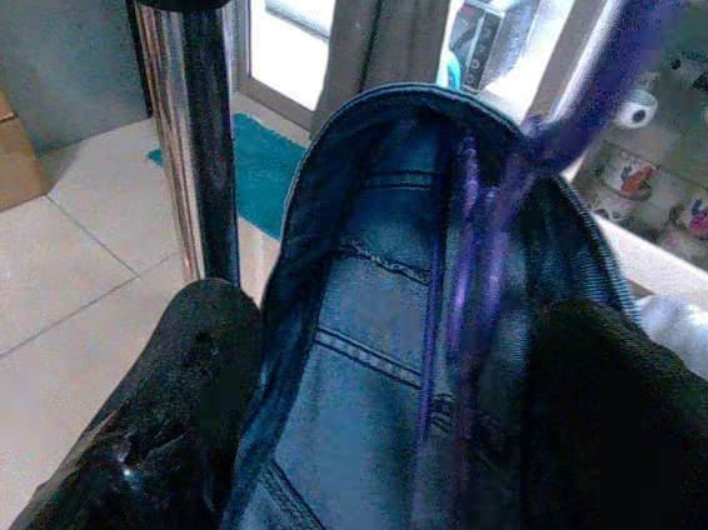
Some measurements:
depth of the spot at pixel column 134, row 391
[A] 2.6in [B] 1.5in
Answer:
[A] 2.6in
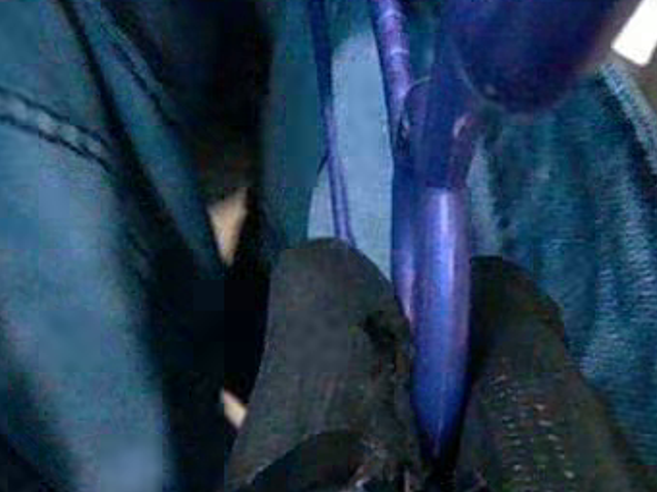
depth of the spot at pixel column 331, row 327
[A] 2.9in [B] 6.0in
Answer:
[A] 2.9in
